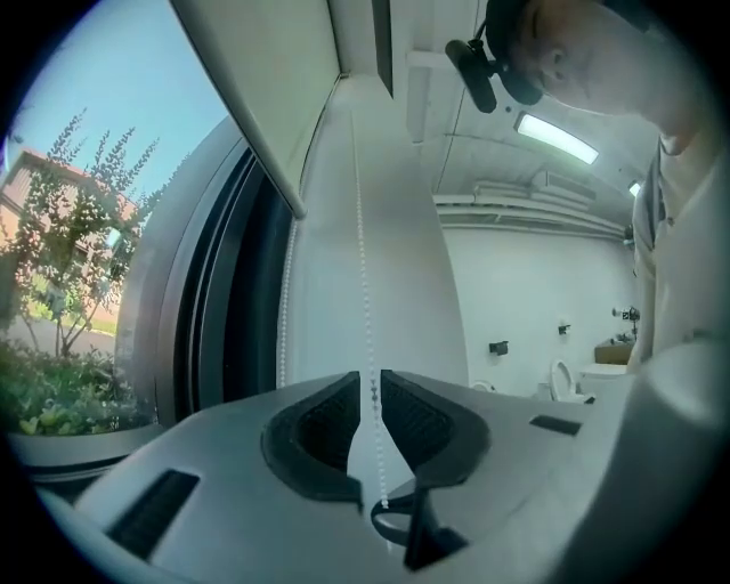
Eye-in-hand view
Question: whether the point at (459, 160) is farther from the viewer than the point at (256, 251)
Answer: yep

Question: Camera distance of the point at (248, 307)? Roughly is fine.
Answer: 18 cm

Question: What's the distance to the point at (479, 376) from the camera position? Roughly is fine.
Answer: 140 cm

Question: distance camera the point at (353, 148)
Roughly is fine.
Answer: 28 cm

Question: Which is more close to camera, the point at (374, 277) or the point at (494, 191)?
Answer: the point at (374, 277)

Question: What's the length of the vector from the point at (353, 148) to the point at (494, 191)? Roughly is fine.
Answer: 192 cm

Question: What's the as-the-crow-flies distance from the point at (248, 307) to the point at (256, 251)? Roughly is fine.
Answer: 7 cm

